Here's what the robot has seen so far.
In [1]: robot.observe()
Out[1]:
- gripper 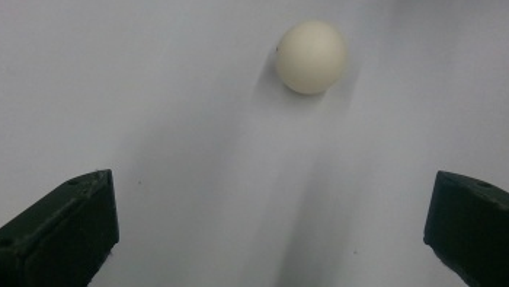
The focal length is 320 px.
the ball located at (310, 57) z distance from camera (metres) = 0.168
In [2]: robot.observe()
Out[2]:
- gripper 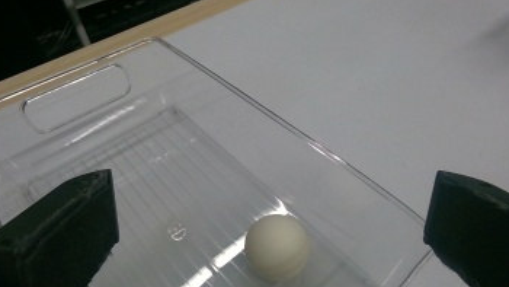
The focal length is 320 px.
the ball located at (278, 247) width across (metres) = 0.043
